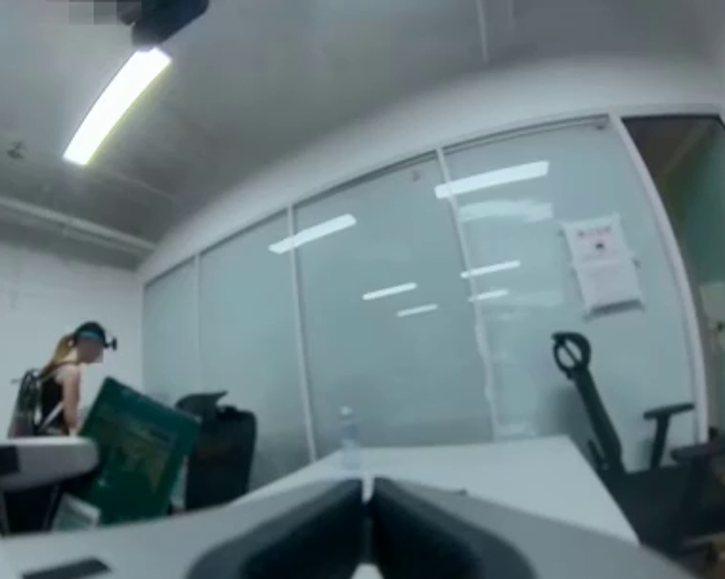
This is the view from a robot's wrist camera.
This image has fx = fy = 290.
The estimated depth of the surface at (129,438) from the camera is 16 centimetres.
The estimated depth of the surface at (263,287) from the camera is 208 centimetres.
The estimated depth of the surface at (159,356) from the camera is 256 centimetres.
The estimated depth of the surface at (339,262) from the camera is 183 centimetres.
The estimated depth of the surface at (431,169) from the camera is 172 centimetres.
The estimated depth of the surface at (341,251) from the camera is 185 centimetres.
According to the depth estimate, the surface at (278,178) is 230 centimetres from the camera.
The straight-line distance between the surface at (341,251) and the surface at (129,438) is 172 centimetres.
